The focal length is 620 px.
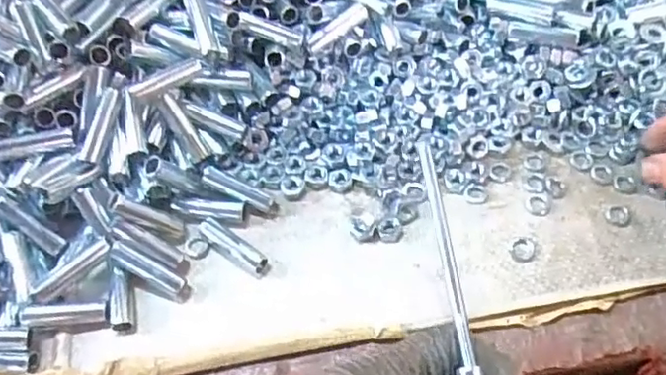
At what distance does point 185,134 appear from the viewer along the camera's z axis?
35.4 centimetres

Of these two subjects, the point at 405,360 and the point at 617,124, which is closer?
the point at 405,360

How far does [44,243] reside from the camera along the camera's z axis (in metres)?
0.337

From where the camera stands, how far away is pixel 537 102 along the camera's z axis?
37.5 centimetres

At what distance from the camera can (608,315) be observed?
0.322 meters

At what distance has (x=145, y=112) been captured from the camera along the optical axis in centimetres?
35.7

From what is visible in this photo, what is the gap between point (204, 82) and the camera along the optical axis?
36.1 cm

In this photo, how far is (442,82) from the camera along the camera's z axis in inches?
14.95

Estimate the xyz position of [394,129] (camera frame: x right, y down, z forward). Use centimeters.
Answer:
(3.7, -3.5, 36.8)

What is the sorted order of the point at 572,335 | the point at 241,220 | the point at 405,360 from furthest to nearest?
the point at 241,220 → the point at 572,335 → the point at 405,360

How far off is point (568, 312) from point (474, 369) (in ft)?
0.302

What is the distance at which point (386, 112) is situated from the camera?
1.226 feet

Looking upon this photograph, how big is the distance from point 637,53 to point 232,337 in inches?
11.57

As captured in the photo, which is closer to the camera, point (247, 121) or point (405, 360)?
point (405, 360)

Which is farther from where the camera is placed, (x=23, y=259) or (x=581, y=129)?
(x=581, y=129)

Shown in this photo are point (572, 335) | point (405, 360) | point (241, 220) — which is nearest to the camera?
point (405, 360)

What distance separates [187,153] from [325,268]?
10.4 centimetres

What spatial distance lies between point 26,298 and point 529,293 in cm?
26.0

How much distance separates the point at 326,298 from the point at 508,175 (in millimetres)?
130

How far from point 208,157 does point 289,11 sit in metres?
0.101

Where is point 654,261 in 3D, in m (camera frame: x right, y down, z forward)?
(0.173, 0.040, 0.332)

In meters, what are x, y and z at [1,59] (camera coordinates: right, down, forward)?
(-0.177, -0.069, 0.330)

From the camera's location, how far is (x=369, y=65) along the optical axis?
0.388m
